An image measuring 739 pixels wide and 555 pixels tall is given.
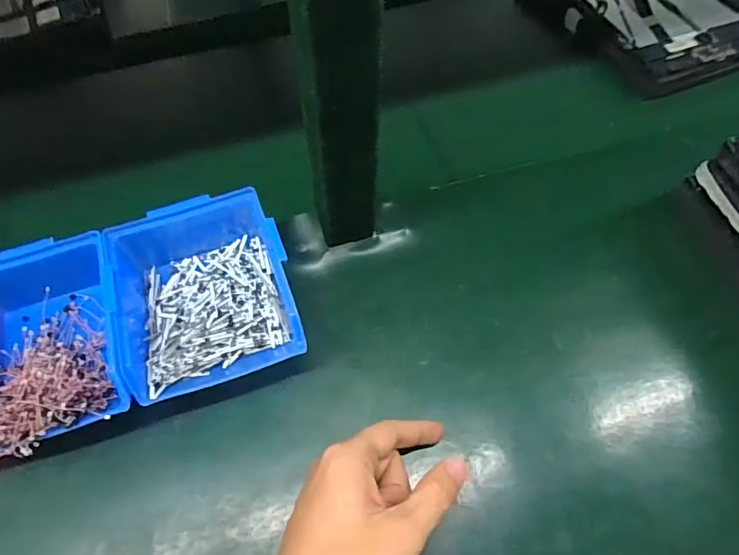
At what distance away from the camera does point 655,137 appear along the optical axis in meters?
0.48

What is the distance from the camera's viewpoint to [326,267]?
1.366 feet

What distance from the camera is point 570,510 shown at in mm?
332

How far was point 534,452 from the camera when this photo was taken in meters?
0.35

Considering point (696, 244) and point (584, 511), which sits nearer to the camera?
point (584, 511)

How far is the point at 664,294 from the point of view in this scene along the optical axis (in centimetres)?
41.4

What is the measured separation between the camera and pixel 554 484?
33.9 cm

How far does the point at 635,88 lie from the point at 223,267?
1.489ft

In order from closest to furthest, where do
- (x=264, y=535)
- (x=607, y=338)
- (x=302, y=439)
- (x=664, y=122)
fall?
1. (x=264, y=535)
2. (x=302, y=439)
3. (x=607, y=338)
4. (x=664, y=122)

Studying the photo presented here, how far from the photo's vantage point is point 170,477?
34.0cm

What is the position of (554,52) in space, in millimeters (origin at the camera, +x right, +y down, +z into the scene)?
(223, -273, 617)

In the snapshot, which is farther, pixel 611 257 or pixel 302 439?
pixel 611 257

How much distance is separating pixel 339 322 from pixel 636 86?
1.313ft

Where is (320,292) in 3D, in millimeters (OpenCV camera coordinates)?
(-42, 12, 406)

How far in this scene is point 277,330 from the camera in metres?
0.38

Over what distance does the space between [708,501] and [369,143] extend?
319 mm

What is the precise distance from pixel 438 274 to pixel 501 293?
0.05 m

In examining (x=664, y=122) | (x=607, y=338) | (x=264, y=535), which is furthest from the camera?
(x=664, y=122)

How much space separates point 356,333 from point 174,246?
18.1cm

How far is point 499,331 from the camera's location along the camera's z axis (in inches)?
15.70

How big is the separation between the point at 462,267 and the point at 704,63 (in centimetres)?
34.0

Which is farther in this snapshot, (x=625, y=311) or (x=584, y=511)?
(x=625, y=311)

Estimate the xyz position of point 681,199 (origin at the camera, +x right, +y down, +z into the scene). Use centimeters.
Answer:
(25.7, -6.5, 43.3)
